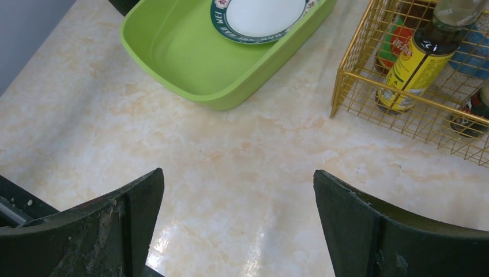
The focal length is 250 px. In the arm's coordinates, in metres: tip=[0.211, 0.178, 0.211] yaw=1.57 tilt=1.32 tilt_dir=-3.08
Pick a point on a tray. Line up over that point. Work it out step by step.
Tray: at (213, 69)
Going straight down, the gripper lands at: (276, 219)
Error right in the image ≈ -0.096 m
Error up in the image ≈ 0.256 m
Image right, in the arm's axes = (cos(yaw), sin(yaw)) = (cos(1.57), sin(1.57)) = (0.001, 1.000)
Image up, in the arm's axes = (-sin(yaw), cos(yaw)) = (-1.000, 0.001)
Move = error right × image right + error up × image up = -0.096 × (0.001, 1.000) + 0.256 × (-1.000, 0.001) = (-0.256, -0.096) m
Target = tip + move = (0.211, 0.178) + (-0.256, -0.096) = (-0.045, 0.082) m
Length of the move = √((-0.256)² + (-0.096)²) = 0.273 m
Lined up to begin with (within 0.02 m)? 0.273 ≥ 0.02, so no
